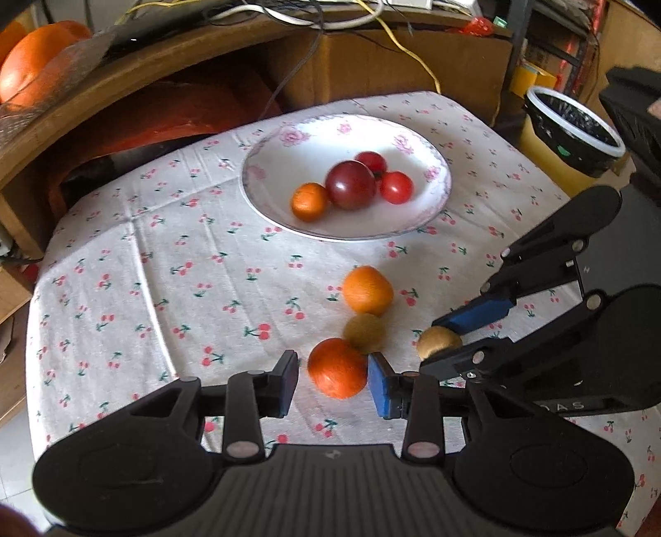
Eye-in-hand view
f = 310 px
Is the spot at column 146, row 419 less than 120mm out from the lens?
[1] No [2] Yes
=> 2
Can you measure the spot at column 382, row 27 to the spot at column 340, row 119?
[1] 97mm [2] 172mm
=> 2
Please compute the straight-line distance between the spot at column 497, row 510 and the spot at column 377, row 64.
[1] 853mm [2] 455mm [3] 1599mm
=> 2
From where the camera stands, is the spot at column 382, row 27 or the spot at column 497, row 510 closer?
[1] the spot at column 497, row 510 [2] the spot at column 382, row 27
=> 1
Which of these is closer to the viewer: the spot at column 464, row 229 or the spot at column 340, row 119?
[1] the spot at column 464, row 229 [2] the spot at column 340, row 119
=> 1
